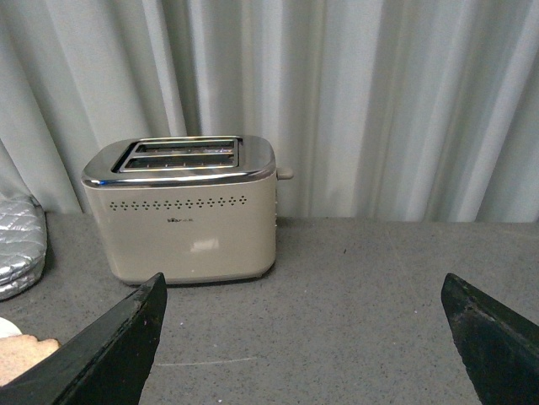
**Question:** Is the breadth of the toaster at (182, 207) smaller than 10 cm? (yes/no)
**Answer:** No

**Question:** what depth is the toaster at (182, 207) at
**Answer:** 422 mm

